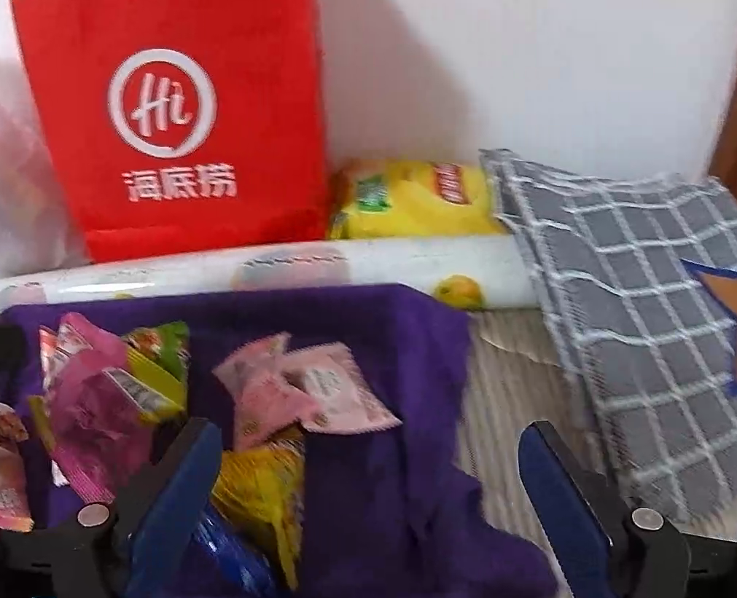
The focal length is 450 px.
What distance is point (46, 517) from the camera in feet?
0.636

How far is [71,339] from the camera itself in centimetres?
21.7

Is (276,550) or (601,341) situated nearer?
(276,550)

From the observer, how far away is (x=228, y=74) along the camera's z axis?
10.11 inches

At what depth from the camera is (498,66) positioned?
1.186 feet

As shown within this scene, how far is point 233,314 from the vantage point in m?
0.298

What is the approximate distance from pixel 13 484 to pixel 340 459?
205 mm

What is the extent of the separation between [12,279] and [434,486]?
0.379 meters

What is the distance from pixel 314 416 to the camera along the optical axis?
0.236 m

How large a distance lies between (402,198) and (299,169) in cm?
9.8

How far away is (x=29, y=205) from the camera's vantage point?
1.040 ft

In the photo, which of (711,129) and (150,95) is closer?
(150,95)

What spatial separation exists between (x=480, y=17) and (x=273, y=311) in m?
0.303

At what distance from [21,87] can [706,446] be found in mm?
645

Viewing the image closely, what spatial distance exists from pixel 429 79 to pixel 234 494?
14.31 inches

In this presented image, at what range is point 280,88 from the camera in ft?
0.868

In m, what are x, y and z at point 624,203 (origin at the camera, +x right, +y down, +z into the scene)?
(0.222, -0.084, 0.340)

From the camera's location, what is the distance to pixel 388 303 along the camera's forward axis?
29.4 cm

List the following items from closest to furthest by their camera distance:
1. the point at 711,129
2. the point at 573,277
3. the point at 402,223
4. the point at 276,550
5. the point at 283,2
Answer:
the point at 276,550 → the point at 283,2 → the point at 573,277 → the point at 402,223 → the point at 711,129

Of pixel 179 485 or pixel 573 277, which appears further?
pixel 573 277

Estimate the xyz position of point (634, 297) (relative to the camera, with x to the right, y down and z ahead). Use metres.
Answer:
(0.194, -0.002, 0.287)

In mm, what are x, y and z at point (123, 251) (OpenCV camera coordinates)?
(-215, -42, 351)

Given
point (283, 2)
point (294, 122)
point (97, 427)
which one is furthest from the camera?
point (294, 122)
